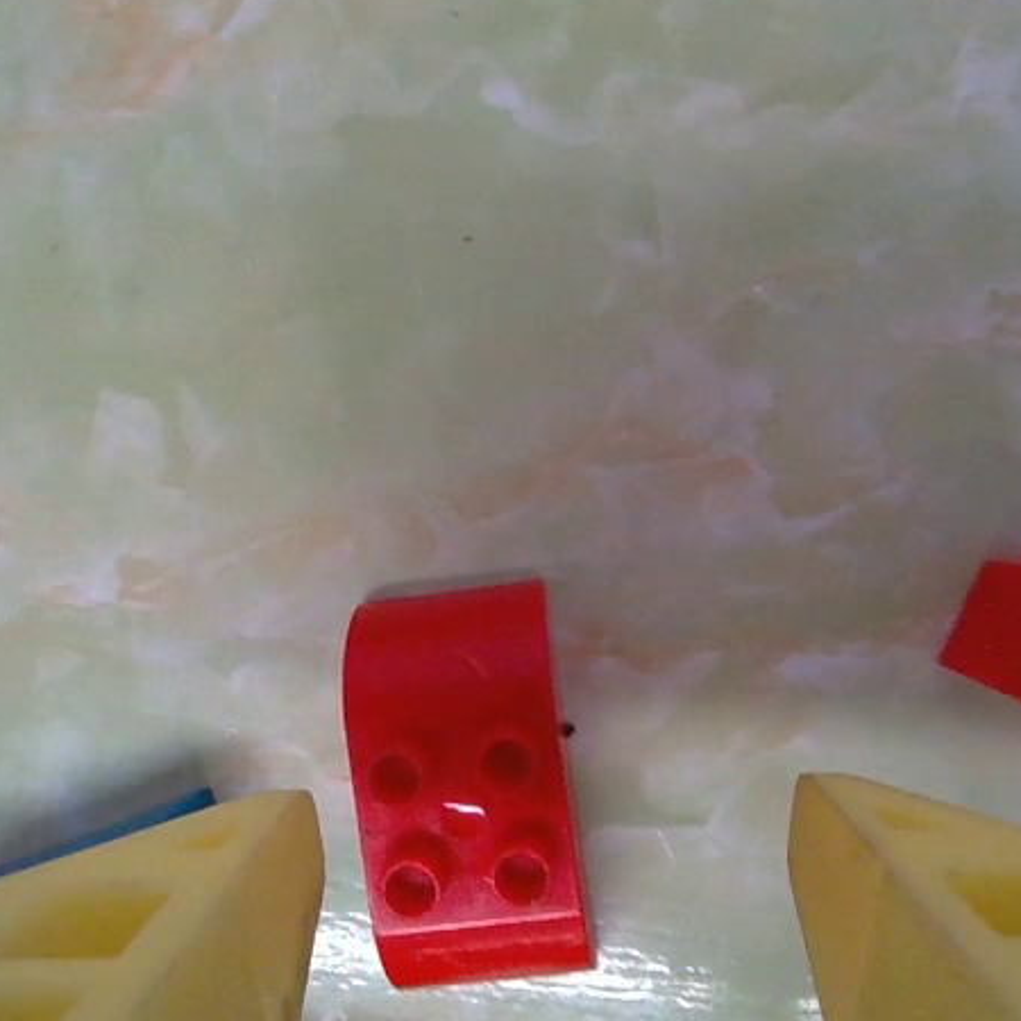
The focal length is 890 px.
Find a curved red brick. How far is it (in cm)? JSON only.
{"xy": [466, 804], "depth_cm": 12.9}
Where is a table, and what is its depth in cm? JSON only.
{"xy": [532, 273], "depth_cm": 15.1}
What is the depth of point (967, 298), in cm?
14.6
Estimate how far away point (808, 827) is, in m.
0.087
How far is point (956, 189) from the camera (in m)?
0.147
